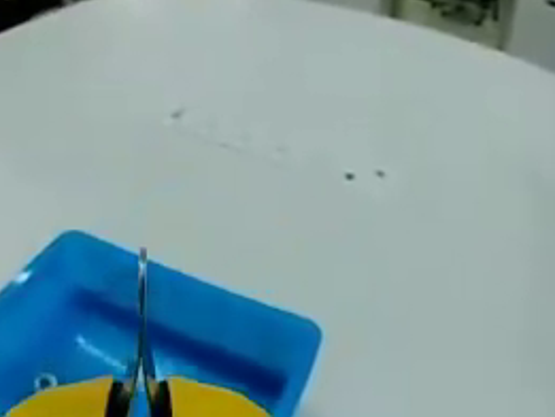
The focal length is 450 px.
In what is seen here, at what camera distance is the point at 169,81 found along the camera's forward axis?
53.7cm

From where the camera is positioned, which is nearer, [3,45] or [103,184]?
[103,184]

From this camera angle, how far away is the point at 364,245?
0.35m

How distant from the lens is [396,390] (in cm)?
26.1

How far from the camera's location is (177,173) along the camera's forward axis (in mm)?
395

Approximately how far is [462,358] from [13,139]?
0.46 meters

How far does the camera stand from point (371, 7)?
2320mm

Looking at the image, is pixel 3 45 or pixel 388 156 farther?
pixel 3 45

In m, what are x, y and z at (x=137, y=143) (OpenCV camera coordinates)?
(-0.138, -0.064, 0.425)

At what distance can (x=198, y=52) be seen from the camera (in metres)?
0.61

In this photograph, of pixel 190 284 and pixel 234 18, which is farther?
pixel 234 18

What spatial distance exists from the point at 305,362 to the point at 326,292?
9.8 cm

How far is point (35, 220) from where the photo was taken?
326 millimetres

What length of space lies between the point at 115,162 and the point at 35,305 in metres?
0.19

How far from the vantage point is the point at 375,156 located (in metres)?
0.45

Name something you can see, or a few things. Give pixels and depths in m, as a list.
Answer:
- blue container (251, 343): 0.249 m

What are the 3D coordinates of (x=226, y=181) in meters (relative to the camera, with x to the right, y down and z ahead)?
(-0.045, -0.023, 0.395)

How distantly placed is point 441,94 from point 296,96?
21.7 centimetres
